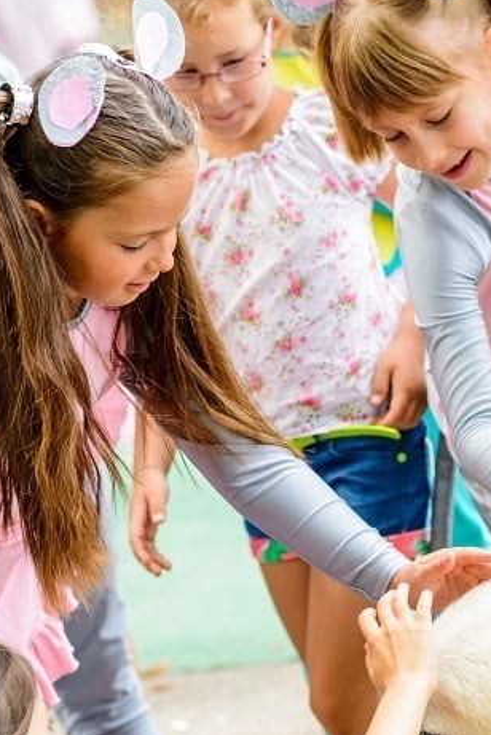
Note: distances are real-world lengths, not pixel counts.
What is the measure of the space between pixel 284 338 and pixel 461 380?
0.49 m

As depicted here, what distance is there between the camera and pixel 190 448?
278 centimetres

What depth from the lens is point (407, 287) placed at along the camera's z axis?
301 centimetres

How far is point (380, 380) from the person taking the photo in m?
3.17

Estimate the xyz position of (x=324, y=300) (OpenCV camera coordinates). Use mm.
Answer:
(140, -118, 3227)

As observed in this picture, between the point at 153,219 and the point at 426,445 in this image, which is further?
the point at 426,445

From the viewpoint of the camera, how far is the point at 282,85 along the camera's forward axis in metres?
3.34

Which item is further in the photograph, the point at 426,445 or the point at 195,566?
the point at 195,566

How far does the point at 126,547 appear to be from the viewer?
5.55 meters

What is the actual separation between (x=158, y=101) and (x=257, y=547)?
111 centimetres

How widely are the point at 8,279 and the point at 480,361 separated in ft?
2.64

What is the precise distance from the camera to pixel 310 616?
10.6ft

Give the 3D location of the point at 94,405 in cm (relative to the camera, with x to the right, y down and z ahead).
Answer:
(-22, 6, 270)

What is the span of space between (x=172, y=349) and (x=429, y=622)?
59 cm

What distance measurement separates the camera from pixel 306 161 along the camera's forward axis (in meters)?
3.24

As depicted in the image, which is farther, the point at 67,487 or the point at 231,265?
the point at 231,265

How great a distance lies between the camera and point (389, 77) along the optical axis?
8.95 feet

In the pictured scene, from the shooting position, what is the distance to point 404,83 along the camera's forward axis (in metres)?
2.72

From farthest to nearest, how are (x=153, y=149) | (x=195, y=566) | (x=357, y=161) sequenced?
(x=195, y=566) > (x=357, y=161) > (x=153, y=149)

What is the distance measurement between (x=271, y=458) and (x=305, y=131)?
2.42 ft

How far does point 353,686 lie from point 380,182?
2.94 feet

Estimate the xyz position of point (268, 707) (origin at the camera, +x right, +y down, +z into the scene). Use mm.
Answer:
(56, 821, 4370)

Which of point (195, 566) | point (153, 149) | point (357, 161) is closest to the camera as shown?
point (153, 149)
